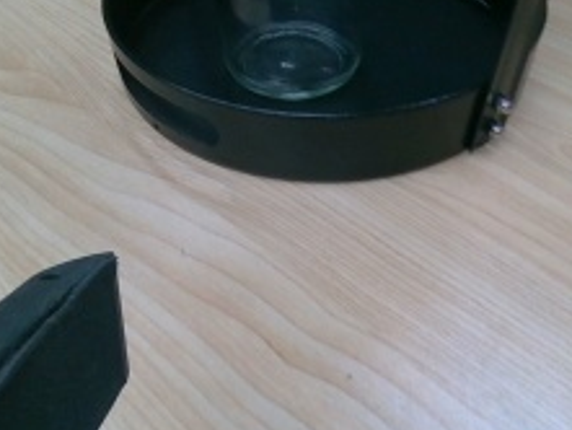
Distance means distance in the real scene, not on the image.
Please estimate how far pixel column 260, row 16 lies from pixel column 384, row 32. Roughly 108 millimeters
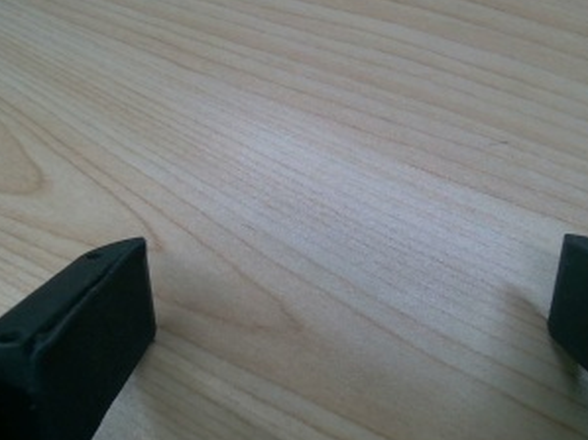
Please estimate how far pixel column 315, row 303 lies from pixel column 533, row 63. Roughly 106 millimeters
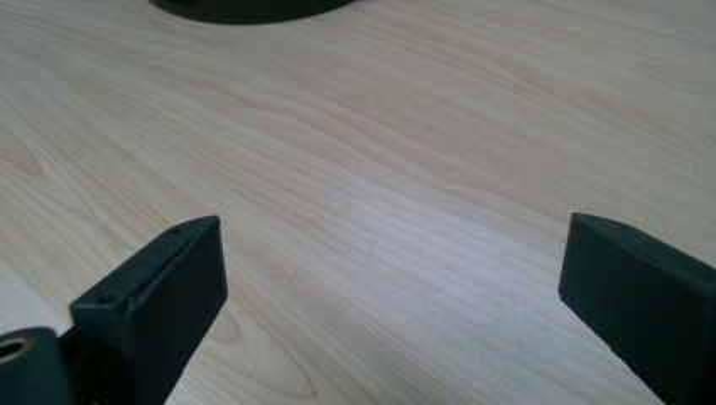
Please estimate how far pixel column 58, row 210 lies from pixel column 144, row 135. Roughly 60 millimeters
